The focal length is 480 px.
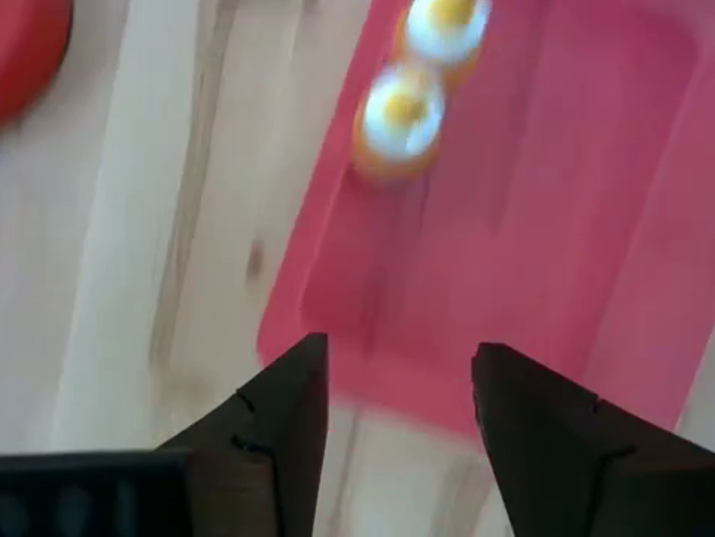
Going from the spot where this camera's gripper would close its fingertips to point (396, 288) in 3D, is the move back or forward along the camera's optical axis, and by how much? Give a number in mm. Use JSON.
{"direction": "forward", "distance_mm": 157}

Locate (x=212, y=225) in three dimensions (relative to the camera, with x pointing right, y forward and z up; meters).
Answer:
(-0.079, 0.262, 0.023)

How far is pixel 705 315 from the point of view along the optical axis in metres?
0.27

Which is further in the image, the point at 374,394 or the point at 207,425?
the point at 374,394

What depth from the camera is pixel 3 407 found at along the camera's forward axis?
0.866ft

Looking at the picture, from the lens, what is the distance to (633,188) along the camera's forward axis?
268mm

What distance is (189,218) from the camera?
261 mm

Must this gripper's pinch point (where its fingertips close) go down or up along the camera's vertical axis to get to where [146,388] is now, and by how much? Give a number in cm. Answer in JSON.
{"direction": "down", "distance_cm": 4.6}

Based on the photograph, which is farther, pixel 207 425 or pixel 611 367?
pixel 611 367

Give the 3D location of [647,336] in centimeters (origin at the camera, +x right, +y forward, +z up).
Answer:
(16.6, 27.3, -3.9)

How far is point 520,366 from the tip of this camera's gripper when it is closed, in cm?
2.8

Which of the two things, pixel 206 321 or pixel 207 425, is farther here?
pixel 206 321

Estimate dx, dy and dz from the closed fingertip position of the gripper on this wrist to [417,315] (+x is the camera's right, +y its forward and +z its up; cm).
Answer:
(2.2, 15.9, -0.6)

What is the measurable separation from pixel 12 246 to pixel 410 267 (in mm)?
215

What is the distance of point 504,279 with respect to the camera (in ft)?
0.88

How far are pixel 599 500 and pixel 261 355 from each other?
224mm

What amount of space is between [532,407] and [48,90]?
0.29 metres

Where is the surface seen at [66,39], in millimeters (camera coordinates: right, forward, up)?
(-152, 252, 119)

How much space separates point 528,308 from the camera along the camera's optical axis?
0.27 metres

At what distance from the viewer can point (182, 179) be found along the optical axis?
26.0cm

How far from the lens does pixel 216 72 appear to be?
257 millimetres

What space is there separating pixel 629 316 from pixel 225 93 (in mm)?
256

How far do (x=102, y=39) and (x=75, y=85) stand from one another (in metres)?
0.03

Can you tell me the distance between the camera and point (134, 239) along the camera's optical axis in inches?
10.28

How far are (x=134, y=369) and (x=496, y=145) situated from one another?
0.23 m
